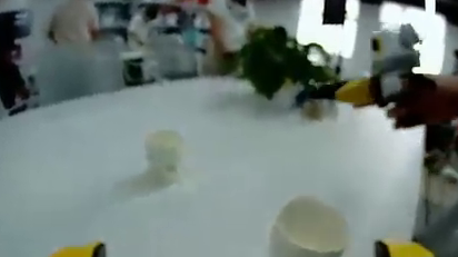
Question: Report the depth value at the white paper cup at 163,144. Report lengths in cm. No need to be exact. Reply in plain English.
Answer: Looking through the camera, the white paper cup at 163,144 is about 39 cm away.

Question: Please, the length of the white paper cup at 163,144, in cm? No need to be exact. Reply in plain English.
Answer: The estimate for the length of the white paper cup at 163,144 is 9 cm.

